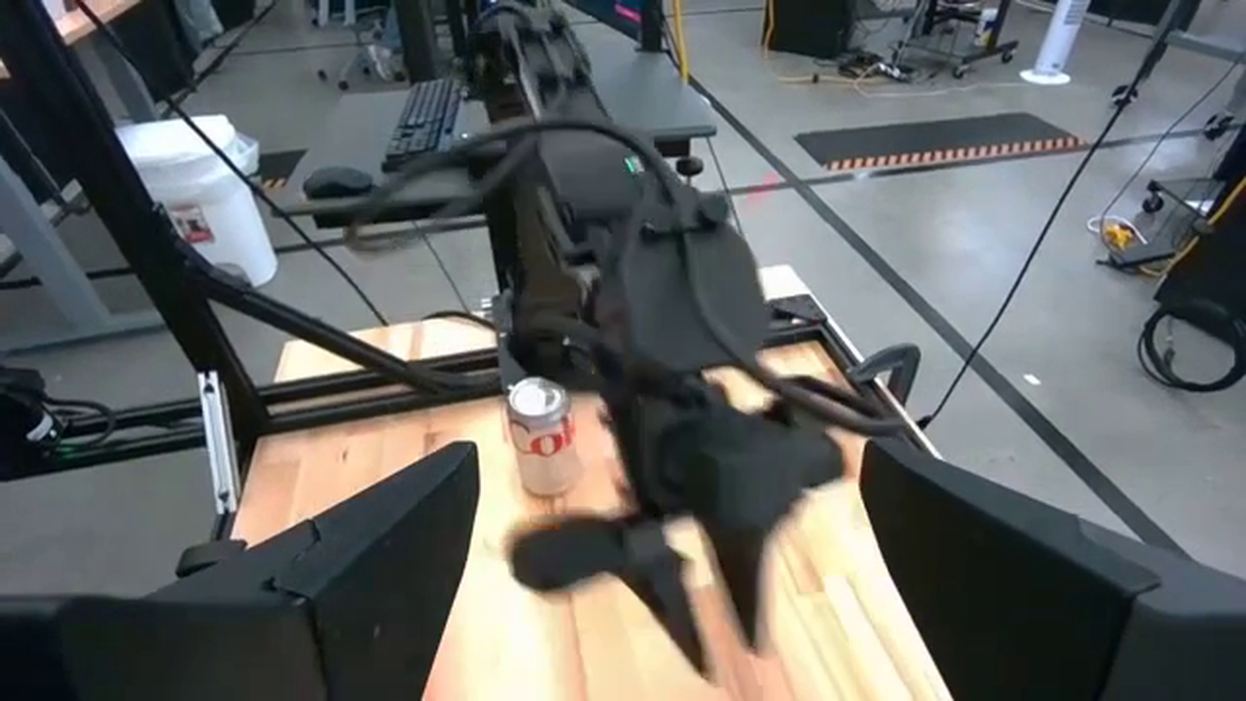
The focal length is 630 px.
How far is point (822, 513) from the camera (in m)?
0.650
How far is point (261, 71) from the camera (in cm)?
458.9
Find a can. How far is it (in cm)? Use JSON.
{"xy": [538, 400], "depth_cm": 61.2}
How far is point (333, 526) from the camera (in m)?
0.073
